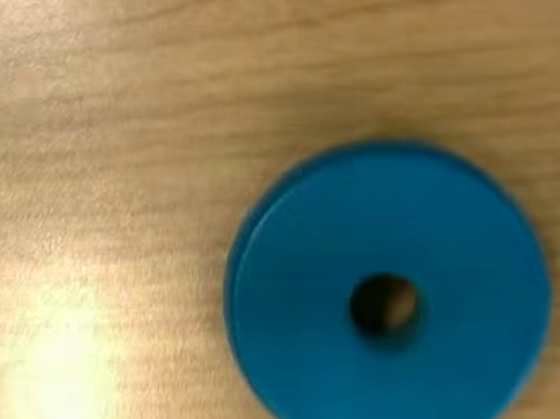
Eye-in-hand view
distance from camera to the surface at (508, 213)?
4.7 in
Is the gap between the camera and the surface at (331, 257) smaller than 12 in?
Yes
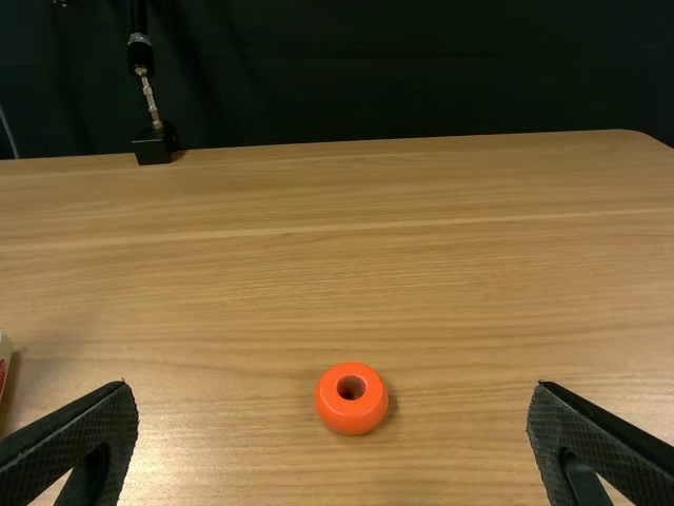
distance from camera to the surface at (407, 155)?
22.0 in
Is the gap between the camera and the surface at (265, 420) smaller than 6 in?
No
